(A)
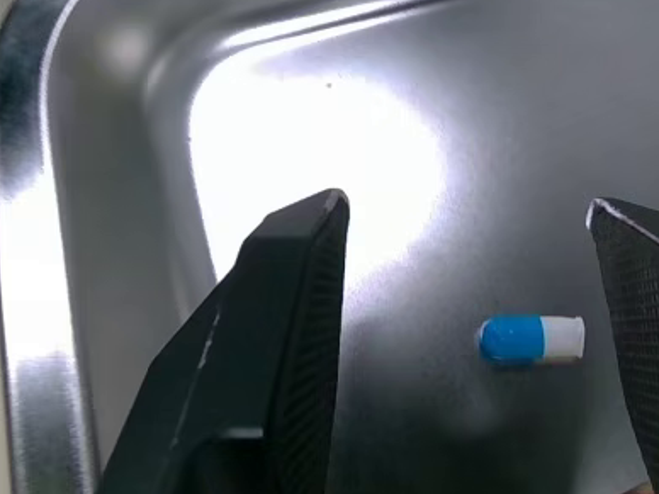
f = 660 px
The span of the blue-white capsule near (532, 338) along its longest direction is 2.0 cm.
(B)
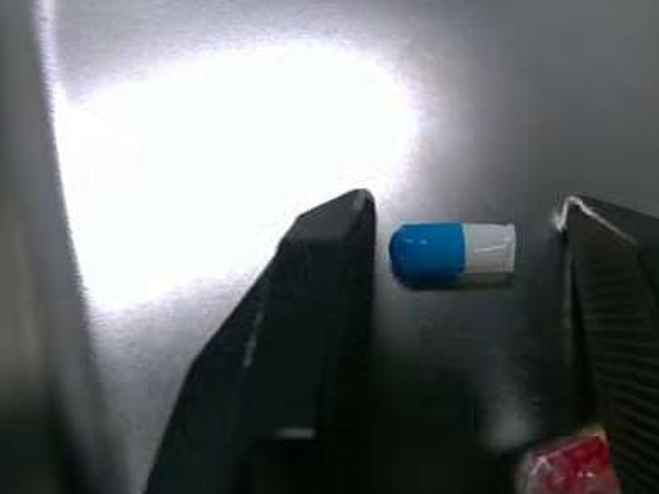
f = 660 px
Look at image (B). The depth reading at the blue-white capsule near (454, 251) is 9.8 cm.
